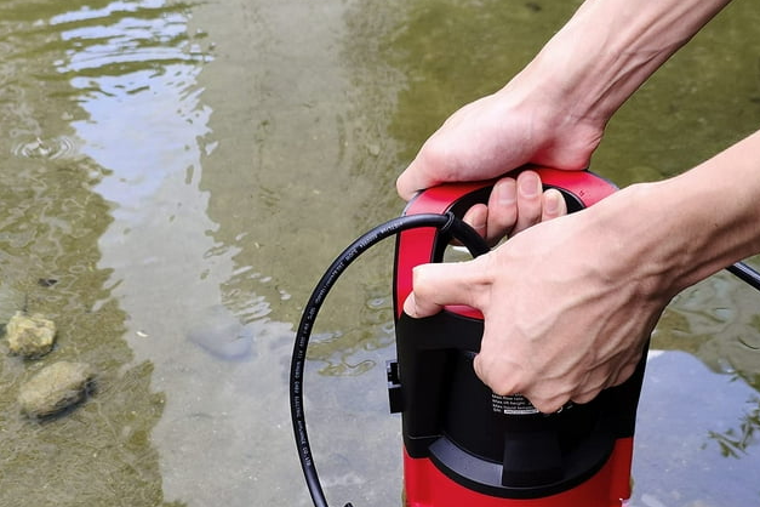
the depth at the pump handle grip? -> 82.9cm
